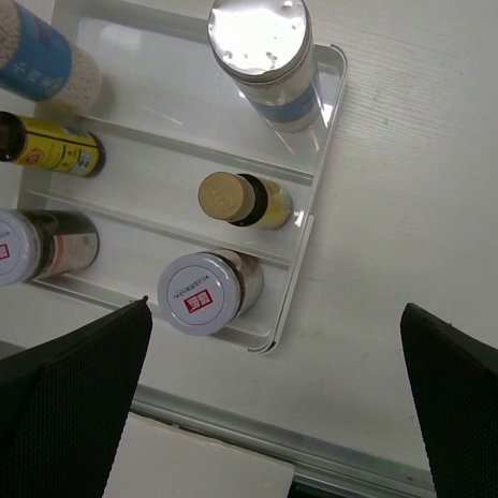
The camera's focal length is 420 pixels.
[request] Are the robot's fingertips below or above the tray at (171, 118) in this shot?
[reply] below
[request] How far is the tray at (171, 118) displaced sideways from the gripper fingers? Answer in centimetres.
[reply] left: 11.0
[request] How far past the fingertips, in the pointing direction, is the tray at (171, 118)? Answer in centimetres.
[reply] 27.5
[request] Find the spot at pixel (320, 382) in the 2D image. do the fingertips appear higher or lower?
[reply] higher
